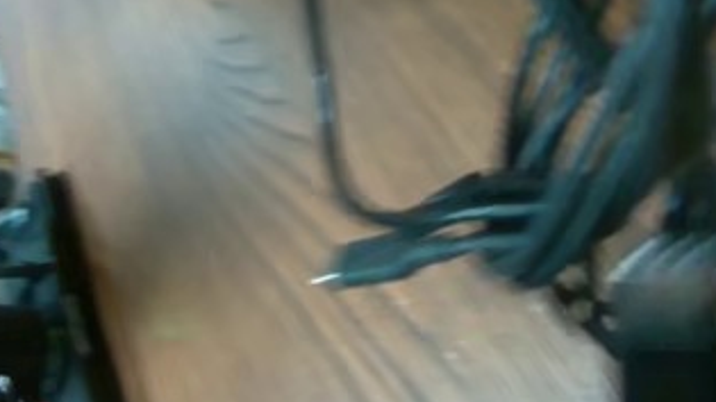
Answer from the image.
From where the picture was taken, point (242, 69) is about 42.0cm away.
The depth of point (321, 316) is 34.3cm.
The range from the camera to point (455, 387) is 28.6cm.
The estimated depth of point (469, 123) from the camera is 30.2cm.
The estimated depth of point (289, 335) from the camera is 35.5cm.
